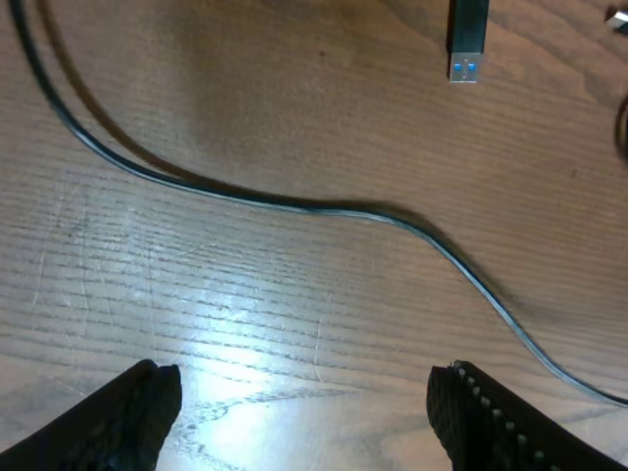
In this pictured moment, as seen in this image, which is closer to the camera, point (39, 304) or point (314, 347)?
point (39, 304)

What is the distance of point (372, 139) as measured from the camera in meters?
0.199

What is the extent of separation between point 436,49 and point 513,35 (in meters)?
0.039

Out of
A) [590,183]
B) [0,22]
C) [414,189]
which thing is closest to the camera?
[0,22]

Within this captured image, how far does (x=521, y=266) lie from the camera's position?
239 mm

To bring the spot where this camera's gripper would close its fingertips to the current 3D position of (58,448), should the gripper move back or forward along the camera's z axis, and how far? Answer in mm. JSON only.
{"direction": "back", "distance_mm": 37}

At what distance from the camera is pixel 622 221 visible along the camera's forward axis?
0.244m

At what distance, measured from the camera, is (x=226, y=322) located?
0.697 feet

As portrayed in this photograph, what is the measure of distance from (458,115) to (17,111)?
0.628ft

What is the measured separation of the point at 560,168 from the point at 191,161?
0.188 metres

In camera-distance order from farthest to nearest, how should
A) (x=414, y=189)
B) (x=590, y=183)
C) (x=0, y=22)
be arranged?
(x=590, y=183)
(x=414, y=189)
(x=0, y=22)

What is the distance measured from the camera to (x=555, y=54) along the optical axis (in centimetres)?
20.5

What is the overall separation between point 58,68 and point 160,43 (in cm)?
4.1

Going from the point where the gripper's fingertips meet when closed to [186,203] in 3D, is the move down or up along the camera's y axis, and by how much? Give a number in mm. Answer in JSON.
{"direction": "up", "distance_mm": 48}

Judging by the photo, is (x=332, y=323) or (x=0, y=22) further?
(x=332, y=323)

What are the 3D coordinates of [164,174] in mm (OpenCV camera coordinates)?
(-66, -27, 185)

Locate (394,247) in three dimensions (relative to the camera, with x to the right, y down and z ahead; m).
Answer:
(0.041, 0.006, 0.219)

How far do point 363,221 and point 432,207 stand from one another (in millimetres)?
37

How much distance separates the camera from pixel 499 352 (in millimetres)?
255

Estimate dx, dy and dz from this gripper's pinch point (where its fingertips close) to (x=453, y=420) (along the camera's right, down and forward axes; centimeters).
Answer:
(3.3, 0.6, -0.3)

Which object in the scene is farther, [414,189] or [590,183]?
[590,183]

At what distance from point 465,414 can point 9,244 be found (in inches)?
7.49

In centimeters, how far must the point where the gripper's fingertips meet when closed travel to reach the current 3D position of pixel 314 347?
13.5

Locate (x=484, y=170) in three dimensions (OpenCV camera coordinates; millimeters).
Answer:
(86, -33, 216)

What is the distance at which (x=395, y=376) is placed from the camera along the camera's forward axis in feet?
0.803

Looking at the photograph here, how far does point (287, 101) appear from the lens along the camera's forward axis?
18.6cm

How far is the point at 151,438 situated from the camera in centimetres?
8.8
